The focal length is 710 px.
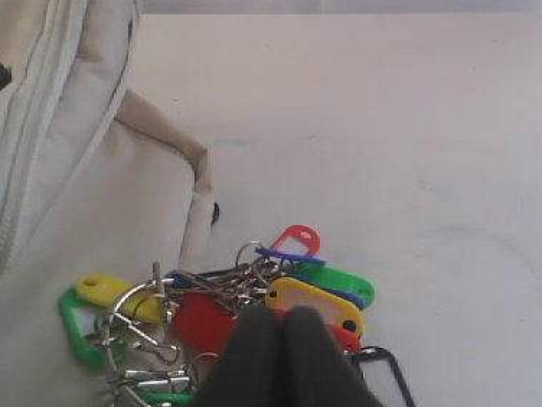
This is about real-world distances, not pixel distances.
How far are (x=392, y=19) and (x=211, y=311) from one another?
0.436 m

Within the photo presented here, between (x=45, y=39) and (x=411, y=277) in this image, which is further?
(x=411, y=277)

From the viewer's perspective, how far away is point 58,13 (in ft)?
0.862

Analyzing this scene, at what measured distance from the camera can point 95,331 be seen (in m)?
0.309

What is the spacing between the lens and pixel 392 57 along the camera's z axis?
0.609 m

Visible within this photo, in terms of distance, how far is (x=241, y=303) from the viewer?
330mm

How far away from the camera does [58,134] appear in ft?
0.769

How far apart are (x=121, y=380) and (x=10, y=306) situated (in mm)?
56

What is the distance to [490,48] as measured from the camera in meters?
0.615

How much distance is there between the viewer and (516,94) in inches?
21.37

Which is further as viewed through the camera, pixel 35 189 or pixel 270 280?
pixel 270 280

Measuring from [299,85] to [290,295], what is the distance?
0.279 metres

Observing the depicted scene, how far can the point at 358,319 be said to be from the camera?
1.085 ft

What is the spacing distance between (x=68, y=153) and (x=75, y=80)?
0.029 m

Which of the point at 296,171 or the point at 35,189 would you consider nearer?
the point at 35,189

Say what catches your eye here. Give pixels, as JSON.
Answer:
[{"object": "key tags", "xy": [247, 311]}]

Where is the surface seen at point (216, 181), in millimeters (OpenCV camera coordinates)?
(-35, -15, 463)

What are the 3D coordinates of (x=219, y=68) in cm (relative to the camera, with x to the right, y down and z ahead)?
(-4.4, -11.6, 60.4)
